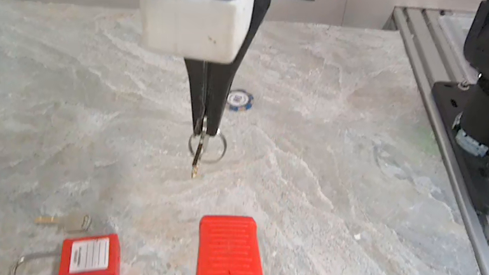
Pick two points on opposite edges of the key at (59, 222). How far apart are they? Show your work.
Actual size: about 5.1 cm
Opposite edges: (35, 222), (91, 222)
Size in pixels = 91 - 35 = 56 px
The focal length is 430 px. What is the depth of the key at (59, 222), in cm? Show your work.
Distance = focal length * actual size / size in pixels = 430 * 5.1 / 56 = 39.2 cm
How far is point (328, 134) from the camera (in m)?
0.49
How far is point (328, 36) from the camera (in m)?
0.65
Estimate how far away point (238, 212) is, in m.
0.41
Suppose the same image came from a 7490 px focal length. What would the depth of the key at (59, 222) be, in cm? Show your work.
Distance = focal length * actual size / size in pixels = 7490 * 5.1 / 56 = 682.1 cm
